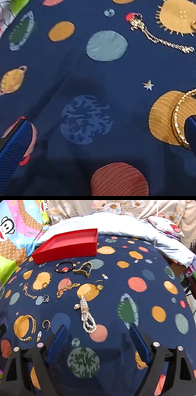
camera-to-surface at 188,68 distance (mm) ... 175
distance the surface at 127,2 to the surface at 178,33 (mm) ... 88
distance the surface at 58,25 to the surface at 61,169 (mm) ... 179
